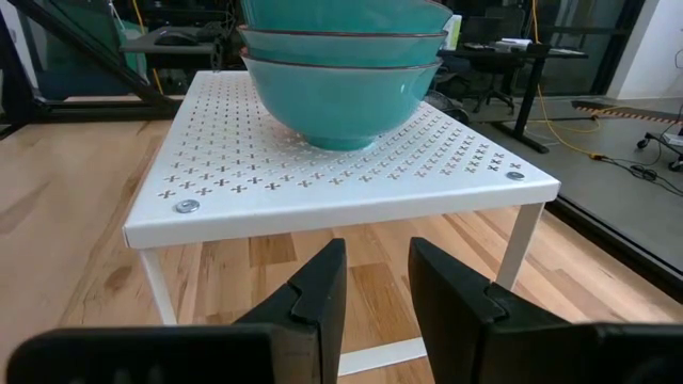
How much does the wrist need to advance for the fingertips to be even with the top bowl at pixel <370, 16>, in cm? 7.5 centimetres
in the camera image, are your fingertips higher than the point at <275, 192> no
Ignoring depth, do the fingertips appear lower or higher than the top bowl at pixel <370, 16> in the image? lower
